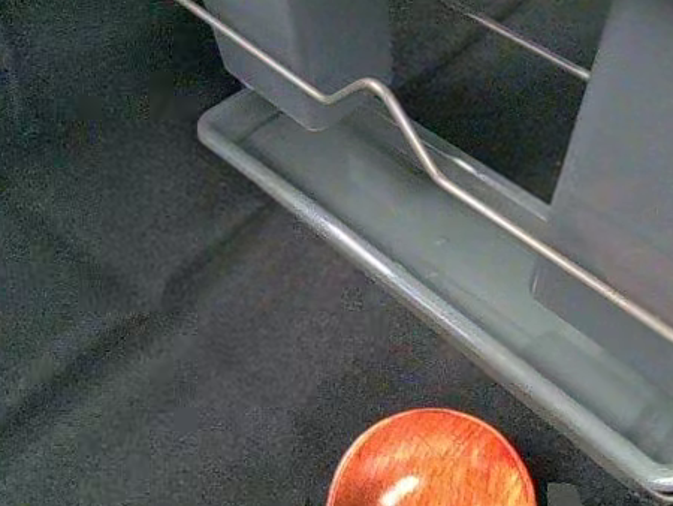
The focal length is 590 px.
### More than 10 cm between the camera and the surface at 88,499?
yes

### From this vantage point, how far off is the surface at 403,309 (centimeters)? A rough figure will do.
22 cm

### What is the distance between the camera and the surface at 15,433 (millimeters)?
212 mm

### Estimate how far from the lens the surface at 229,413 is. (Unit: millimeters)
208 mm

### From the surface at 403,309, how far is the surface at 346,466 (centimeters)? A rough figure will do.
7 cm

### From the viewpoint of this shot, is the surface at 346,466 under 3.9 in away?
no

